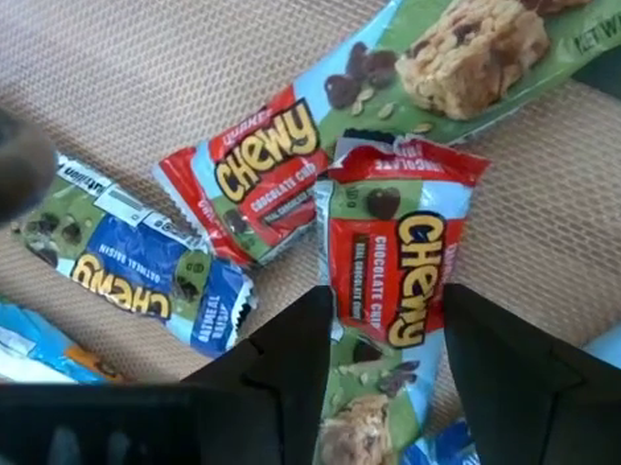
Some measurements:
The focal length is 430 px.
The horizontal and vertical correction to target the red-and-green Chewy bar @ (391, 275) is 0 centimeters to the left and 1 centimeter up.
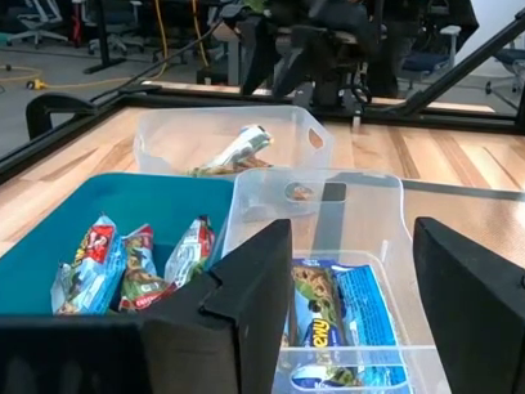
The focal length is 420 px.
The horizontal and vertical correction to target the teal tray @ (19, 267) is 20 centimeters to the left and 10 centimeters down.
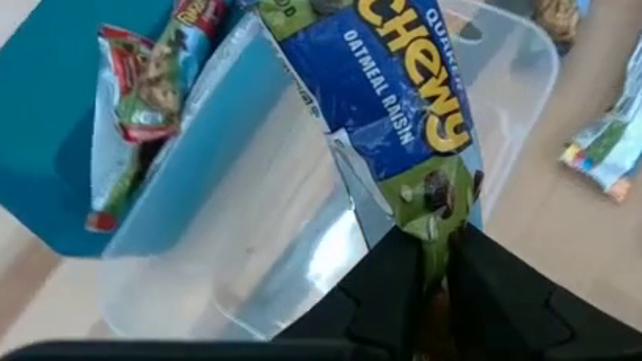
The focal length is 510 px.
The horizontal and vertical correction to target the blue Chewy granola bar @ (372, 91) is 1 centimeter to the left and 3 centimeters up.
